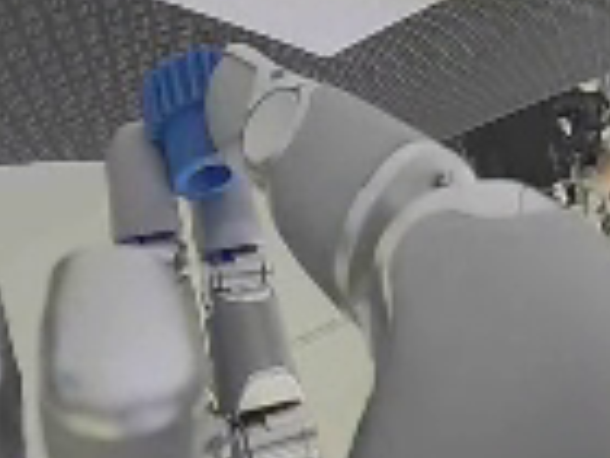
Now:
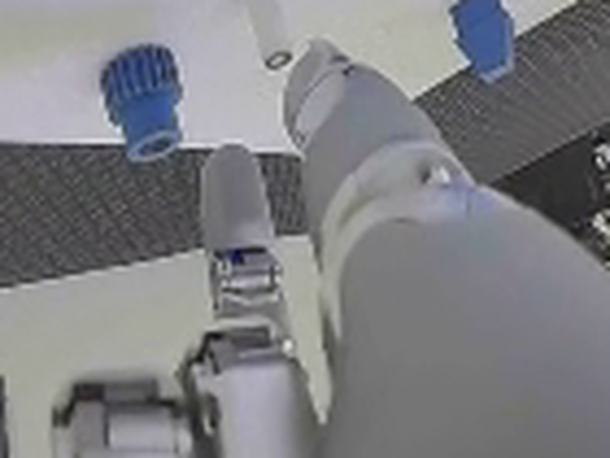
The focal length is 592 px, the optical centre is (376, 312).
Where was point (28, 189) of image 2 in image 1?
[16, 34]
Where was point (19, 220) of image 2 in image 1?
out of view
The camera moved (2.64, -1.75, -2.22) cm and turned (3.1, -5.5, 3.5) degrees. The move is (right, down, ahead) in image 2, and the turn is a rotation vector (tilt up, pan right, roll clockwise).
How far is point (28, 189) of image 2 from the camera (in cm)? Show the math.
Same point in image 1: (16, 34)
Lens distortion: too large to triangulate
Depth: about 18.8 cm
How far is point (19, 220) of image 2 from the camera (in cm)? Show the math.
Same point in image 1: out of view, so can't triangulate
Depth: about 20.3 cm
